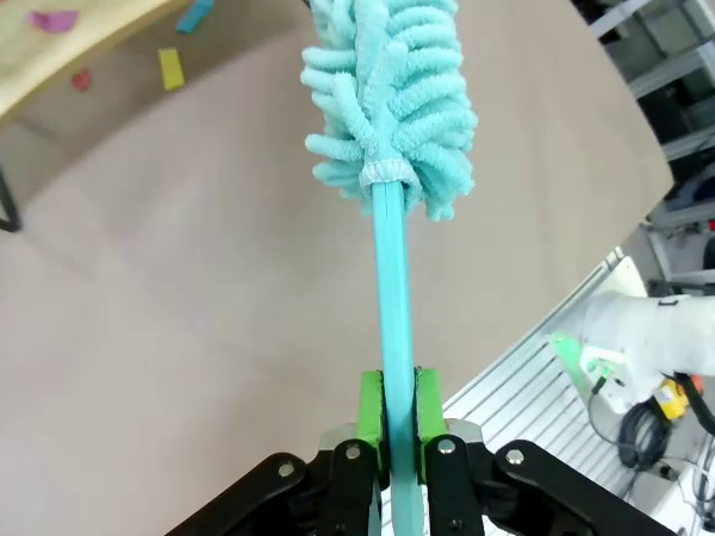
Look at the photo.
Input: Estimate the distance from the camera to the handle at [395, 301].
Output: The range from the camera to the handle at [395, 301] is 130 mm.
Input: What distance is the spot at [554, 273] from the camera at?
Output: The spot at [554, 273] appears at a camera distance of 483 mm.
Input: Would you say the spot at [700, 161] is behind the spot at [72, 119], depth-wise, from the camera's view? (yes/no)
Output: Yes.
